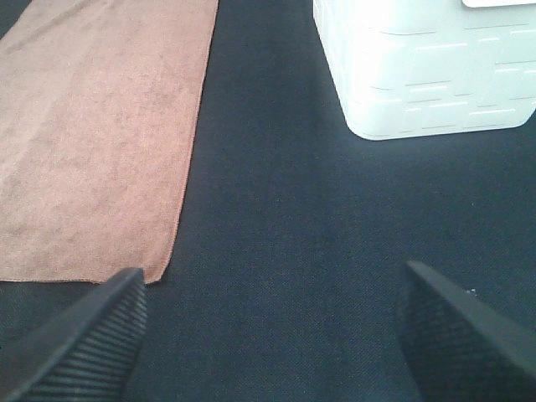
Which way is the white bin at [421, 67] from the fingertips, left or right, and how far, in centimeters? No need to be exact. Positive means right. 13
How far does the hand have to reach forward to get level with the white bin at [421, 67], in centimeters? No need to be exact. 25
